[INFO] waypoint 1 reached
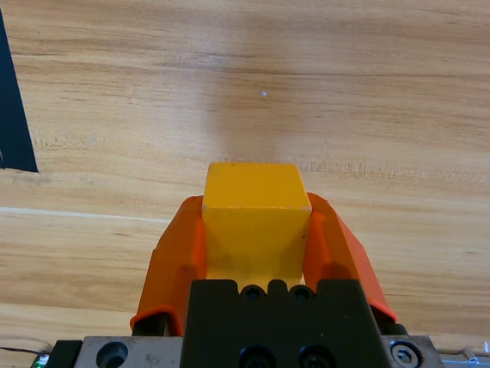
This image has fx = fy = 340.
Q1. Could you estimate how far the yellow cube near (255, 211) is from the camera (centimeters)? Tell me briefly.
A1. Depth: 12.3 cm.

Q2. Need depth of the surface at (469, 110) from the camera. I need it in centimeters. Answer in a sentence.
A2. The surface at (469, 110) sits about 18.2 cm away.

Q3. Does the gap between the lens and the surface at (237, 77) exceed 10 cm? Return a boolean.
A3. True

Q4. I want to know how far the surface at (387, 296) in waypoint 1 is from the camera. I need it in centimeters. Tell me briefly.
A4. Roughly 25.0 cm.

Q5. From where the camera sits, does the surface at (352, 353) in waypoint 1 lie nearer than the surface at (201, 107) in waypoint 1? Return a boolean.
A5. True

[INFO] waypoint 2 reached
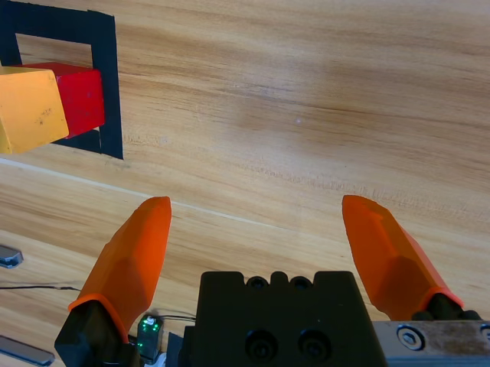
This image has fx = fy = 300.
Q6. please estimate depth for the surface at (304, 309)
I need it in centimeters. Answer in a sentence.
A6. It's roughly 7.4 cm from the lens.

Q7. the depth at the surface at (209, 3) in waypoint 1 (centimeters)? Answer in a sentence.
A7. The camera is 15.7 cm from the surface at (209, 3) in waypoint 1.

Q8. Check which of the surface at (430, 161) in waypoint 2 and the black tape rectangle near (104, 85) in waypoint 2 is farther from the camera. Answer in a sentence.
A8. The black tape rectangle near (104, 85) in waypoint 2 sits farther back.

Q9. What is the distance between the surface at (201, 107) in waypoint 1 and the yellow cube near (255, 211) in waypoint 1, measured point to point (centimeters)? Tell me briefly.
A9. Approximately 8.3 cm.

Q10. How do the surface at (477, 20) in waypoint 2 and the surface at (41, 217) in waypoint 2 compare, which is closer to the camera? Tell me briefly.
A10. Should be the surface at (477, 20) in waypoint 2.

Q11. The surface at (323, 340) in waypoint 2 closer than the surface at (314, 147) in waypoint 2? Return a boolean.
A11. True

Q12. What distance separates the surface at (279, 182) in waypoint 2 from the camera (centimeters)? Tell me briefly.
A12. About 21.9 cm from the camera.

